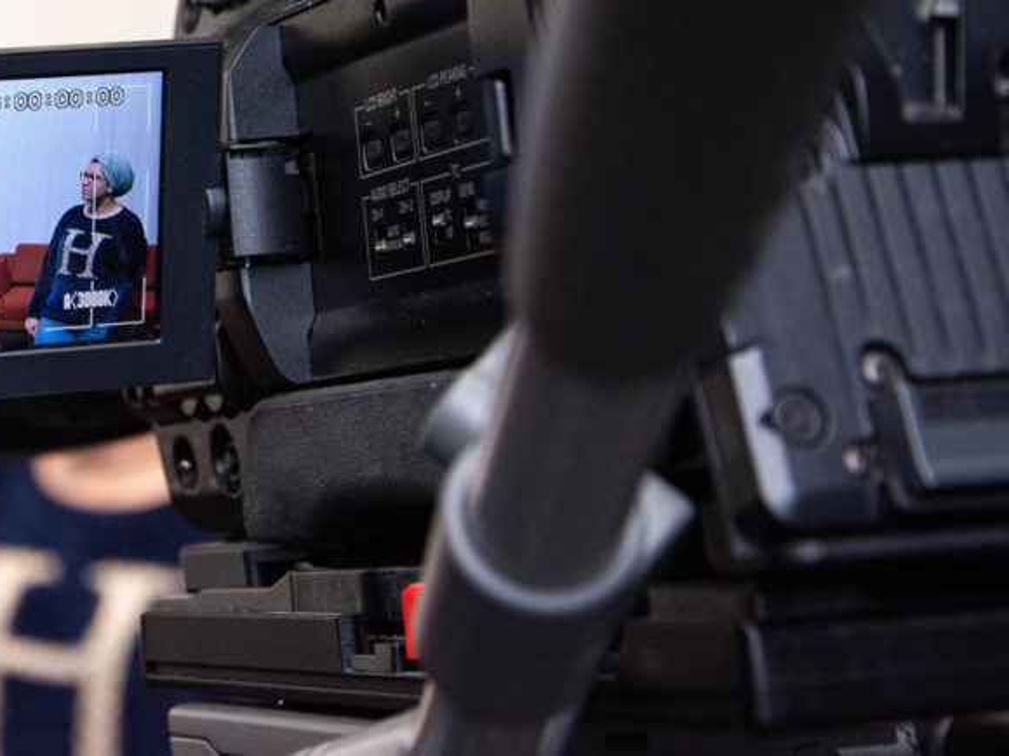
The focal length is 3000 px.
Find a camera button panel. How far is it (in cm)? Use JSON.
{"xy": [427, 172], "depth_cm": 54.6}
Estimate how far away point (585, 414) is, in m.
0.36
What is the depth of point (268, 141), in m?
0.60
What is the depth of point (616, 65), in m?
0.34
